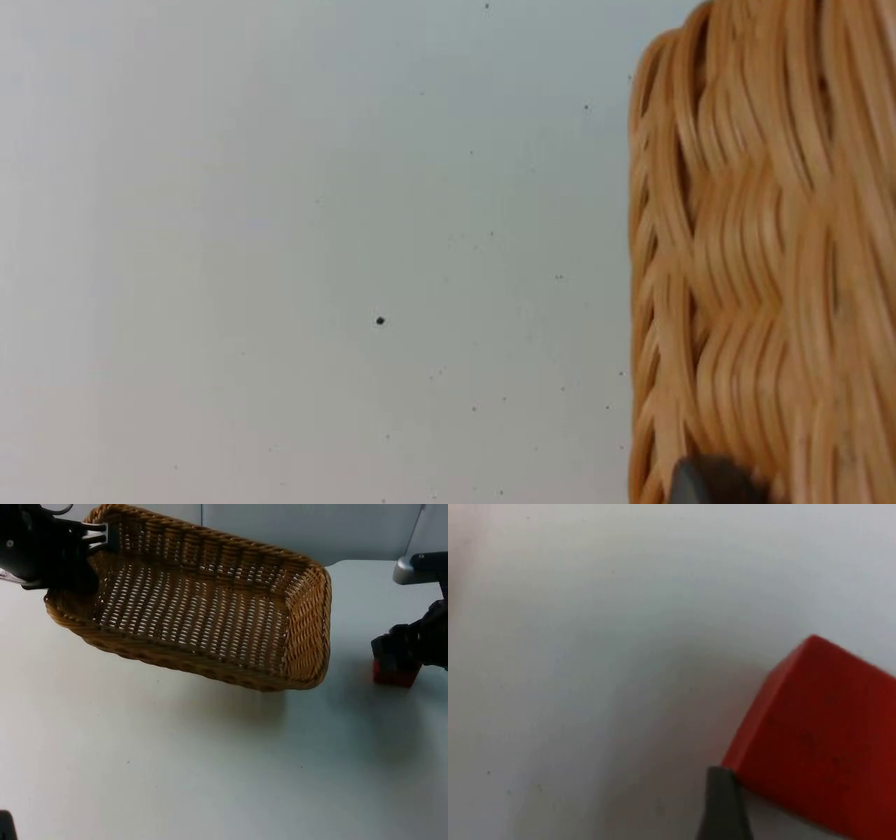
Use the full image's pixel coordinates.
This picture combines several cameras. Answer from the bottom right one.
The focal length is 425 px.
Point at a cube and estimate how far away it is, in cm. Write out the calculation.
Location: (819, 728)
Endpoints: (800, 815), (877, 668)
Span in pixels = √((877 − 800)² + (815 − 668)²) = 166 px
Physical span ≈ 4.7 cm
Distance from the camera = focal length × physical span / span in pixels = 425 × 4.7 / 166 = 12.0 cm
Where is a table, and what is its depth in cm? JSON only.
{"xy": [588, 644], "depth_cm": 17.3}
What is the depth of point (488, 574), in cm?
18.1
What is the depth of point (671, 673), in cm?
17.0
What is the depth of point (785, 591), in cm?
17.7
